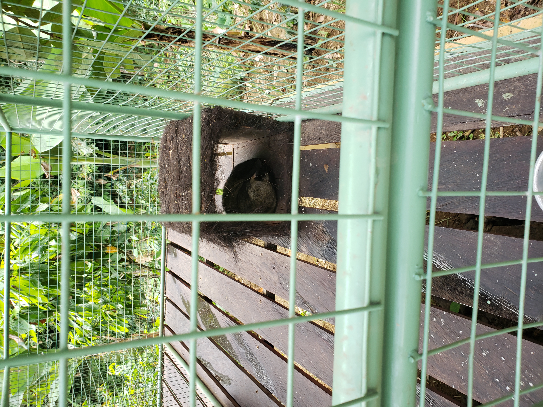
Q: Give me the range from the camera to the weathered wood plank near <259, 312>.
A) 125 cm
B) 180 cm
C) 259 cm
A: A) 125 cm
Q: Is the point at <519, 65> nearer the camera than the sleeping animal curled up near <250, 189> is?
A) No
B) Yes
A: B) Yes
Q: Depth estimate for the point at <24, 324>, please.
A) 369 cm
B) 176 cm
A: B) 176 cm
